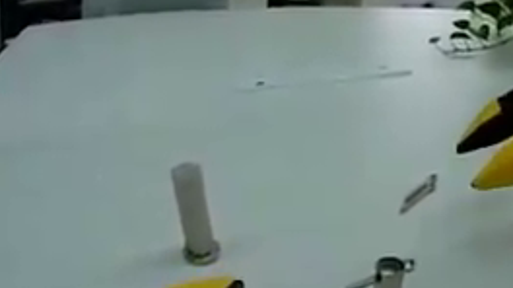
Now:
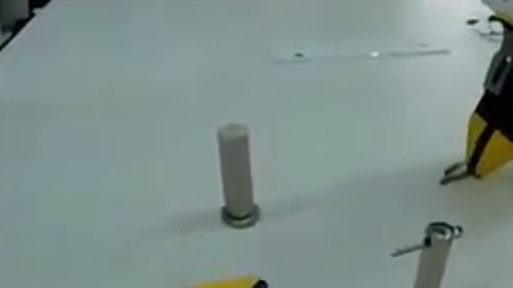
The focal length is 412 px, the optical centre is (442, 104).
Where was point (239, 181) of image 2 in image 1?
[198, 219]
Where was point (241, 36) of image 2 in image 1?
[204, 66]
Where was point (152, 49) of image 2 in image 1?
[116, 83]
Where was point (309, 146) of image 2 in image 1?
[270, 179]
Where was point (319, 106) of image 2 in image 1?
[280, 136]
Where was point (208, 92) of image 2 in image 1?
[171, 126]
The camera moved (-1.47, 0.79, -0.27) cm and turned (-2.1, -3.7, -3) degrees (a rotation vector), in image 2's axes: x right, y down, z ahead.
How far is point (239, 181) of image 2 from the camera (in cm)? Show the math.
In image 1: (198, 219)
Lens distortion: too large to triangulate
Depth ≈ 22.6 cm
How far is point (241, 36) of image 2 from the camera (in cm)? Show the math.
In image 1: (204, 66)
Lens distortion: too large to triangulate
Depth ≈ 57.5 cm
